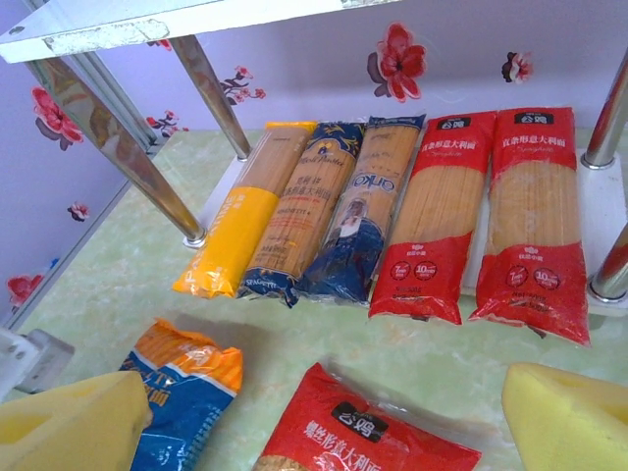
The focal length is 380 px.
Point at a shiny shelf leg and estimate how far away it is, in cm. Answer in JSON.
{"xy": [69, 90], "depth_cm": 33.7}
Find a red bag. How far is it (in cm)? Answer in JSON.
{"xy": [533, 275], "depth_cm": 31.6}
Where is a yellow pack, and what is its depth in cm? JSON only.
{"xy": [214, 272], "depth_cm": 42.8}
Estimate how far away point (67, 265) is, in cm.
71.5
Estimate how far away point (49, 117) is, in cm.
71.2
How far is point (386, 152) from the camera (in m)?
0.466
